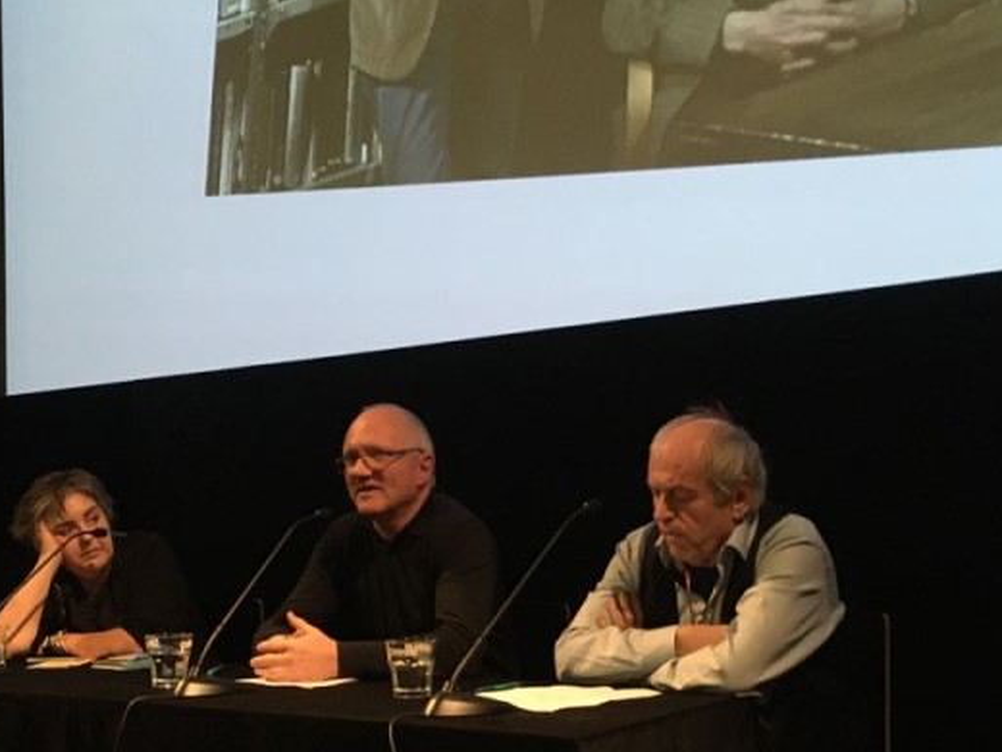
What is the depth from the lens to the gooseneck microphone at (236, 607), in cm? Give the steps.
Opposite edges: (317, 508), (172, 691)
Real size across the line of sight ≈ 36.2 cm
Apparent size = √((317 - 172)² + (691 - 508)²) = 233 px
Focal length ≈ 1390 px
Distance = focal length · real size / apparent size = 1390 · 36.2 / 233 = 216.0 cm
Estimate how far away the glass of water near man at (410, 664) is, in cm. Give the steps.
Opposite edges: (411, 637), (411, 699)
Real size across the line of sight ≈ 9.2 cm
Apparent size = 699 - 637 = 62 px
Distance = focal length · real size / apparent size = 1390 · 9.2 / 62 = 206.3 cm
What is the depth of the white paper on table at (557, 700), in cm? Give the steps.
Opposite edges: (478, 697), (659, 692)
Real size across the line of sight ≈ 26.3 cm
Apparent size = √((659 - 478)² + (697 - 692)²) = 181 px
Distance = focal length · real size / apparent size = 1390 · 26.3 / 181 = 202.0 cm
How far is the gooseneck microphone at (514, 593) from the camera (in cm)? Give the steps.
Opposite edges: (593, 499), (426, 712)
Real size across the line of sight ≈ 35.8 cm
Apparent size = √((593 - 426)² + (712 - 499)²) = 271 px
Distance = focal length · real size / apparent size = 1390 · 35.8 / 271 = 183.6 cm
